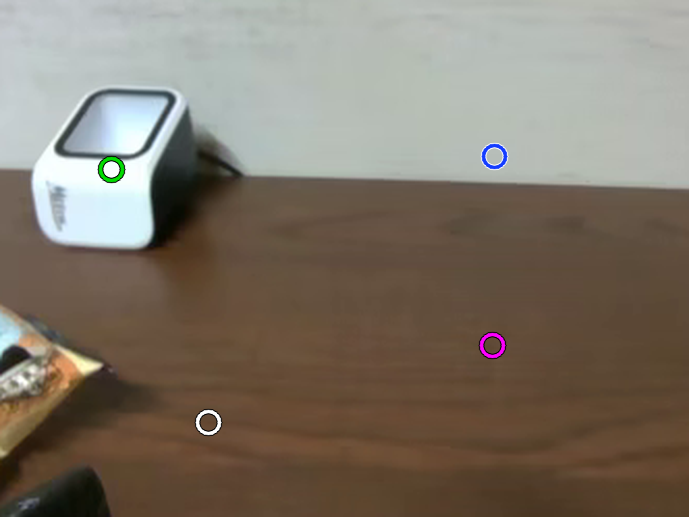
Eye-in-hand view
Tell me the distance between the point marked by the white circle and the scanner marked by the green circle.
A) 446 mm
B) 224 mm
B
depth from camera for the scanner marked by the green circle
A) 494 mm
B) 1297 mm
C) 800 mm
A
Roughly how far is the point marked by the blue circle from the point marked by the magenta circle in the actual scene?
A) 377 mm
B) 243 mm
B
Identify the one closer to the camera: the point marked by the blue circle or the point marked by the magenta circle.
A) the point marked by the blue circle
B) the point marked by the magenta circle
B
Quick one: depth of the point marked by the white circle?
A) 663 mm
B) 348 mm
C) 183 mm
B
